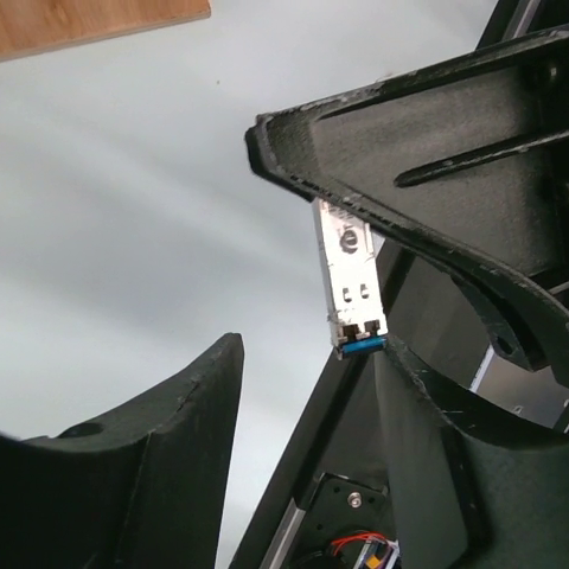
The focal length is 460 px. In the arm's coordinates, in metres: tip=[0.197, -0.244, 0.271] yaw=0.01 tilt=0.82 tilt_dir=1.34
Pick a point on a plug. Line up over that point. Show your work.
Plug: at (347, 267)
Spot straight below the gripper: (237, 281)
Gap right in the image: about 0.005 m
Gap up in the image: about 0.026 m
Image right, in the arm's axes = (cos(yaw), sin(yaw)) = (cos(0.01), sin(0.01)) = (1.000, 0.010)
Image up, in the arm's axes = (-sin(yaw), cos(yaw)) = (-0.010, 1.000)
Move = gap right * image right + gap up * image up = 0.005 * (1.000, 0.010) + 0.026 * (-0.010, 1.000) = (0.005, 0.026) m
Goal = tip + move = (0.197, -0.244) + (0.005, 0.026) = (0.202, -0.218) m
Length of the move = sqrt(0.005^2 + 0.026^2) = 0.026 m
Lined up before moving (within 0.02 m)? 0.026 >= 0.02, so no
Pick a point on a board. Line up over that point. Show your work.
Board: at (50, 24)
Spot straight below the gripper: (237, 281)
Gap right in the image: about -0.132 m
Gap up in the image: about 0.190 m
Image right, in the arm's axes = (cos(yaw), sin(yaw)) = (cos(0.01), sin(0.01)) = (1.000, 0.010)
Image up, in the arm's axes = (-sin(yaw), cos(yaw)) = (-0.010, 1.000)
Move = gap right * image right + gap up * image up = -0.132 * (1.000, 0.010) + 0.190 * (-0.010, 1.000) = (-0.134, 0.189) m
Goal = tip + move = (0.197, -0.244) + (-0.134, 0.189) = (0.063, -0.055) m
Length of the move = sqrt((-0.134)^2 + 0.189^2) = 0.232 m
Lined up before moving (within 0.02 m)? 0.232 >= 0.02, so no
